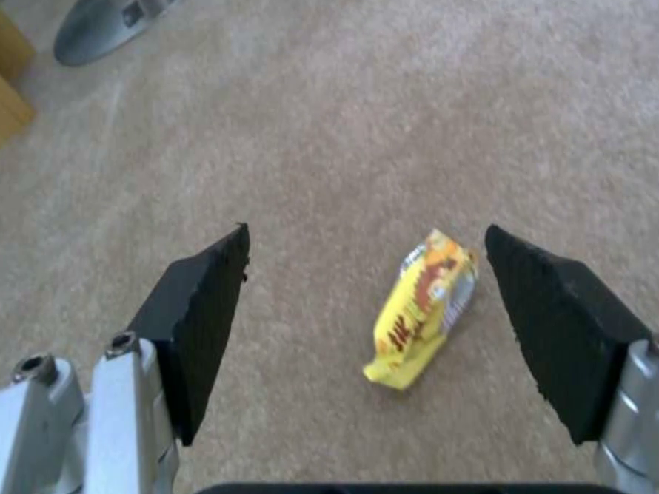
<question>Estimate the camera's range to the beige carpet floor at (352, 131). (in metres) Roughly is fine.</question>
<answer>0.42 m</answer>
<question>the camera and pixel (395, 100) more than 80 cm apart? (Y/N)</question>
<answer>N</answer>
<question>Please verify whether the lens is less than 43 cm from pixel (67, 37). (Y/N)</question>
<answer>N</answer>
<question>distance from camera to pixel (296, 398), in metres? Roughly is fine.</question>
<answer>0.30 m</answer>
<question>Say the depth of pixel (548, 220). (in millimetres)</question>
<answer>286 mm</answer>
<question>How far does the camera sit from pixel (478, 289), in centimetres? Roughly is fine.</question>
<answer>28 cm</answer>
